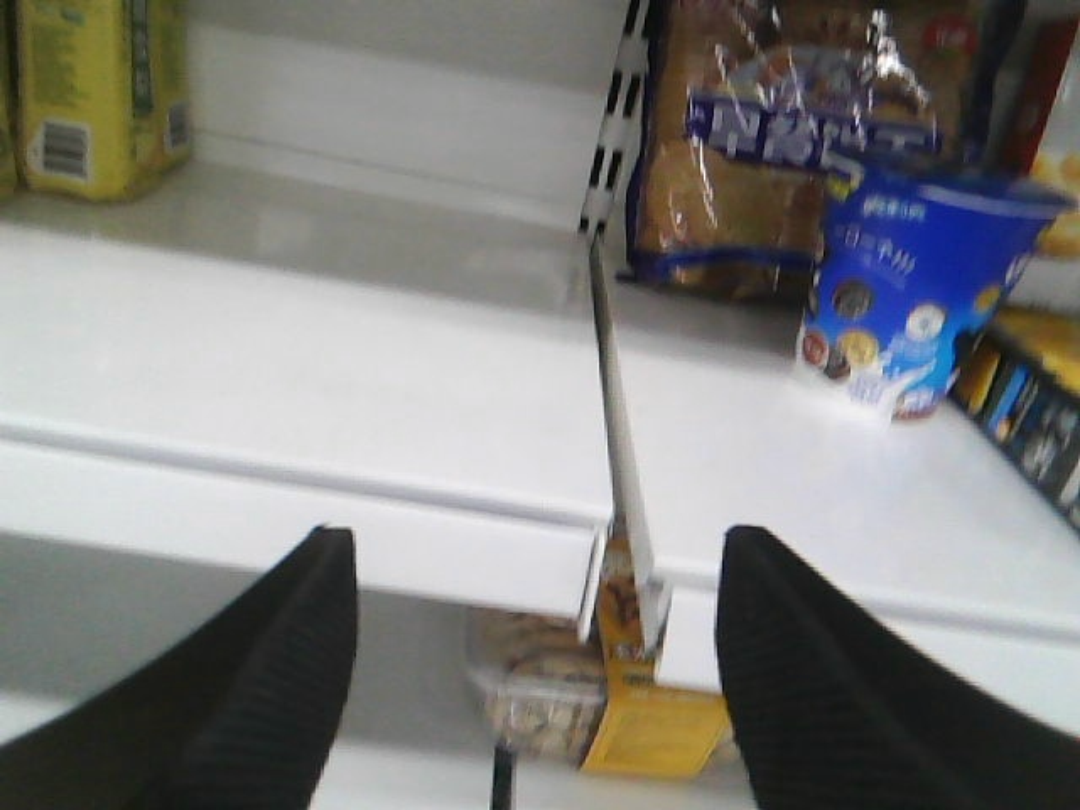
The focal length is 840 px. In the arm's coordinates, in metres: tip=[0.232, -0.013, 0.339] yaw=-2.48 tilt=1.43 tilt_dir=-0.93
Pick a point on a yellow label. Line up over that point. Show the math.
Yellow label: at (662, 733)
Spot straight below the gripper: below the picture
Gap right in the picture: about 0.133 m
Gap up in the picture: about 0.232 m
Picture right, in the arm's axes = (cos(yaw), sin(yaw)) = (cos(-2.48), sin(-2.48)) = (-0.789, -0.614)
Picture up, in the arm's axes = (-sin(yaw), cos(yaw)) = (0.614, -0.789)
Move = gap right * picture right + gap up * picture up = 0.133 * (-0.789, -0.614) + 0.232 * (0.614, -0.789) = (0.038, -0.265) m
Goal = tip + move = (0.232, -0.013) + (0.038, -0.265) = (0.270, -0.278) m
Distance to move = sqrt(0.038^2 + (-0.265)^2) = 0.268 m
Lined up before moving (within 0.02 m)? 0.268 >= 0.02, so no
